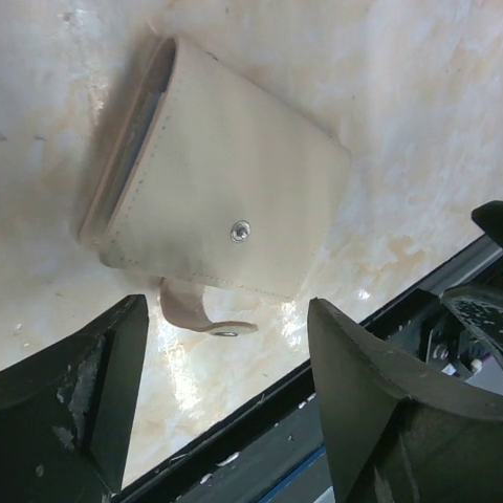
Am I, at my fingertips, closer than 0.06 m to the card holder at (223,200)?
yep
